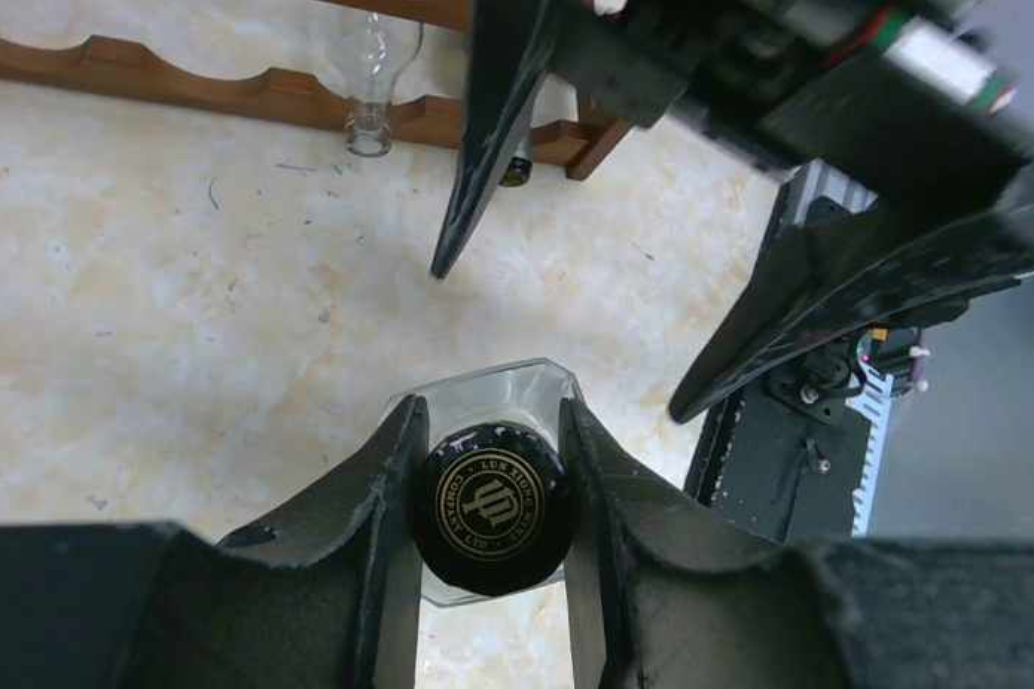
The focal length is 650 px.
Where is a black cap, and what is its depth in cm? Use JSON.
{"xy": [491, 494], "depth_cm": 11.7}
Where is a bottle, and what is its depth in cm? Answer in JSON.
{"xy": [372, 40], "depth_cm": 40.1}
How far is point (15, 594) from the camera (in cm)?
3.2
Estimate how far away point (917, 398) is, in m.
0.532
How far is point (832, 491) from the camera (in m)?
0.473
